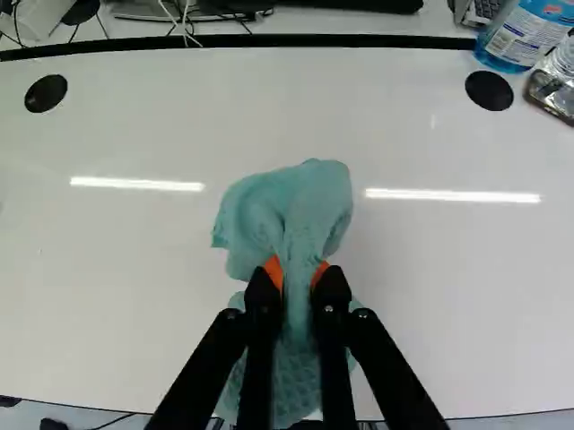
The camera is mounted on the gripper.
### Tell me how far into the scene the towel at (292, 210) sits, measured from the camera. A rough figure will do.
0.14 m

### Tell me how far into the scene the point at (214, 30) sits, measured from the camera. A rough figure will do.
0.41 m

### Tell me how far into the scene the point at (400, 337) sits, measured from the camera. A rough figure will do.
0.28 m

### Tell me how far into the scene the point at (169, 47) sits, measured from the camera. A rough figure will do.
0.42 m

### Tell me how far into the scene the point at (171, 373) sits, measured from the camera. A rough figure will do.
0.28 m

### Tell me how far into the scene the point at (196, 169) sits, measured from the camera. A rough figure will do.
0.35 m

